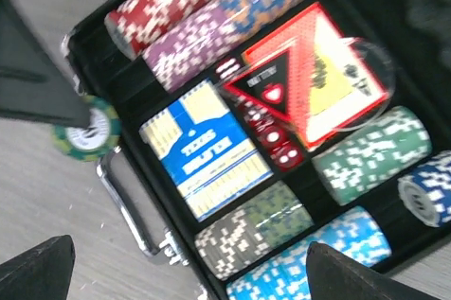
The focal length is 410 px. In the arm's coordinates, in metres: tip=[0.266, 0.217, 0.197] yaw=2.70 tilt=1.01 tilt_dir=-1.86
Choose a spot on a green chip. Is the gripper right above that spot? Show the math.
Green chip: pixel (84, 145)
Spot straight below the gripper: (236, 250)
Offset right in the image ~ -0.086 m
Offset up in the image ~ 0.065 m
Image right, in the arm's axes = (cos(yaw), sin(yaw)) = (cos(2.70), sin(2.70)) = (-0.904, 0.427)
Image up, in the arm's axes = (-sin(yaw), cos(yaw)) = (-0.427, -0.904)
Move = offset right * image right + offset up * image up = -0.086 * (-0.904, 0.427) + 0.065 * (-0.427, -0.904) = (0.050, -0.095) m
New position = tip + move = (0.266, 0.217) + (0.050, -0.095) = (0.316, 0.122) m
Length of the move = sqrt(0.050**2 + (-0.095)**2) = 0.107 m
Lined up (within 0.02 m)? 0.107 >= 0.02, so no
